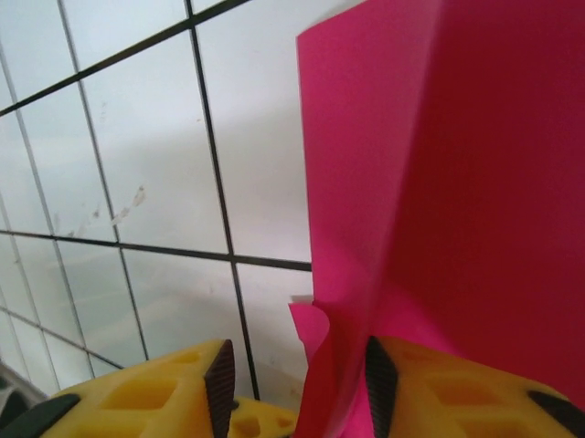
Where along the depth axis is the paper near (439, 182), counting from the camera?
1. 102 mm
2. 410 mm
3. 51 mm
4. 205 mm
1
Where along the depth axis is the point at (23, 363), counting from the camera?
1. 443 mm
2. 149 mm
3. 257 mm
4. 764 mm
1
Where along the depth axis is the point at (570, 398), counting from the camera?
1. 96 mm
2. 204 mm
1
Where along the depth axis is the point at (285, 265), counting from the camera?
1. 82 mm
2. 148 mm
2
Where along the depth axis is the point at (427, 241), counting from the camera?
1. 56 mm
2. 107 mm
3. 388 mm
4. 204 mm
2
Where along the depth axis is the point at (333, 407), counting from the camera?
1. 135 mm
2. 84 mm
1
